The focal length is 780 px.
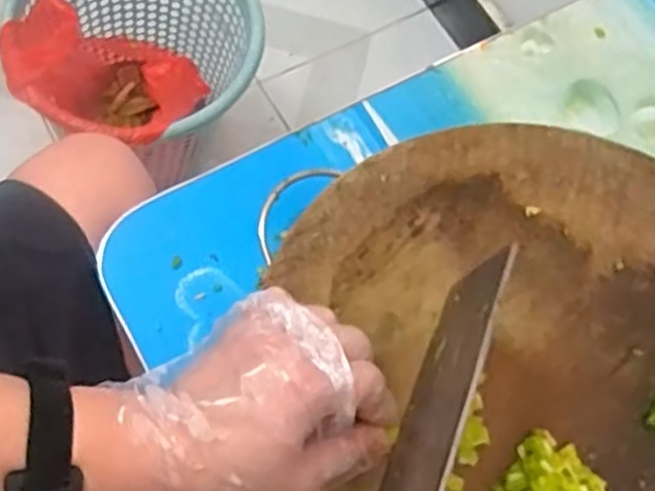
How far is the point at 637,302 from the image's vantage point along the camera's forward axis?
49.5 cm

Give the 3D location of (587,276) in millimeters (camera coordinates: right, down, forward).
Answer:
(144, 15, 496)

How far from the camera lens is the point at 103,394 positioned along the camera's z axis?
377 millimetres

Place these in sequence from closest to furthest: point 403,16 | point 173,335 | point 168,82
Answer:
point 173,335 → point 168,82 → point 403,16

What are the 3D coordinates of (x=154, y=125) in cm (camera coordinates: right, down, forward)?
(-17.1, -11.8, 73.6)

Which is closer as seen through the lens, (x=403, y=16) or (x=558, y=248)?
(x=558, y=248)

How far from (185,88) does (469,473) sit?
21.81 inches

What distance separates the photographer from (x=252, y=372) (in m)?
0.381

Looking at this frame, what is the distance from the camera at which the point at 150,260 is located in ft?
1.608

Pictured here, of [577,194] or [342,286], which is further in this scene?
[577,194]

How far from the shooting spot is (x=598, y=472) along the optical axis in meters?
0.458

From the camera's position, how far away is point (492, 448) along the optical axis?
0.448 metres

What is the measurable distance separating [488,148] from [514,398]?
15.1cm

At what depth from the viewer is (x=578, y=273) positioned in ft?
1.626

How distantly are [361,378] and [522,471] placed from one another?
0.344ft

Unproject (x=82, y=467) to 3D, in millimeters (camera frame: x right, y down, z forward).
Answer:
(-113, 101, 351)

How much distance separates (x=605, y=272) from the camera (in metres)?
0.498

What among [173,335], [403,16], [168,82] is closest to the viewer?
[173,335]

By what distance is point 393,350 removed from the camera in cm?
45.3

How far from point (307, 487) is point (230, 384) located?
0.202ft

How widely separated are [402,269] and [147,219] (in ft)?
0.537

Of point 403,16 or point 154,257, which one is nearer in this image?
point 154,257

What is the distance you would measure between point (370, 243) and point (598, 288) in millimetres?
131
